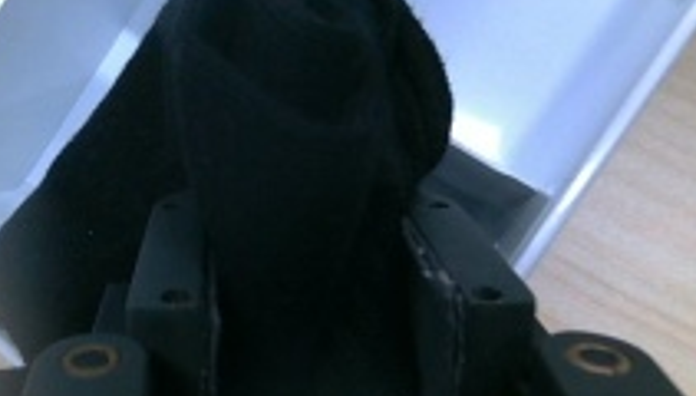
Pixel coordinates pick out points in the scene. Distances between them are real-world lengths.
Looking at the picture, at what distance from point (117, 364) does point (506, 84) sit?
15.4cm

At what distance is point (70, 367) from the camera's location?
0.065 m

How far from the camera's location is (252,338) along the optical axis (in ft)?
0.274

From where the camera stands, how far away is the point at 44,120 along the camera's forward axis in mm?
200

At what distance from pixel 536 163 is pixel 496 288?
115 millimetres

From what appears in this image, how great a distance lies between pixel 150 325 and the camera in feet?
0.235

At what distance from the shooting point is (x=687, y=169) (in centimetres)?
19.7

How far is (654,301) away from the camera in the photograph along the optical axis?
7.64 inches

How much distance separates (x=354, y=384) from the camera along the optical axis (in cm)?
8.8

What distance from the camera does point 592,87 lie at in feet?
0.561

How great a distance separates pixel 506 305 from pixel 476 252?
0.039 feet

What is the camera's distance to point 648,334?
0.633 feet

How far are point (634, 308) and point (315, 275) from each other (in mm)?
135

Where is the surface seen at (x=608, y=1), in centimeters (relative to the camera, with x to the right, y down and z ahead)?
(6.6, -5.1, 19.9)

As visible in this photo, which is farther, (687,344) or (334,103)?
(687,344)

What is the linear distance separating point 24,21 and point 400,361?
0.132 metres

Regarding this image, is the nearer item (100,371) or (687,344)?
(100,371)

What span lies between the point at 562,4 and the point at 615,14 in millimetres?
13

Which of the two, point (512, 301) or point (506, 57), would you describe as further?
point (506, 57)

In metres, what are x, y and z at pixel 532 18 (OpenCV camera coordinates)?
(0.048, -0.048, 0.200)

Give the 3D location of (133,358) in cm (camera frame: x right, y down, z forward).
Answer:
(-2.1, 1.6, 6.7)
